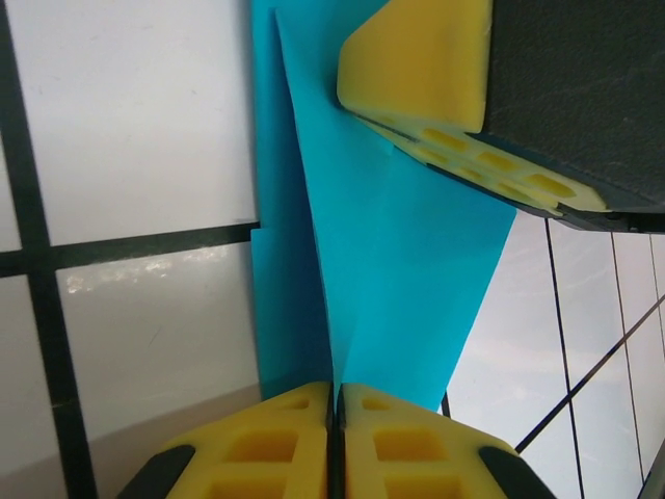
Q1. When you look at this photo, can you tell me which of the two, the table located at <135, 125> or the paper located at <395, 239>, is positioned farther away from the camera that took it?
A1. The paper is deeper.

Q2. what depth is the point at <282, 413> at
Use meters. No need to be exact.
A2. The camera is 0.07 meters from the point at <282, 413>.

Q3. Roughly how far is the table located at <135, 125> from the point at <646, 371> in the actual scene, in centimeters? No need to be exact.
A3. Roughly 36 centimeters.

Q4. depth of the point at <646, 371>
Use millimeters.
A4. The camera is 295 millimeters from the point at <646, 371>.

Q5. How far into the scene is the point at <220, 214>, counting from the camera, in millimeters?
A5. Looks like 87 millimeters.

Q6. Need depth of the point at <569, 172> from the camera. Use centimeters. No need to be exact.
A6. I'd say 7 centimeters.

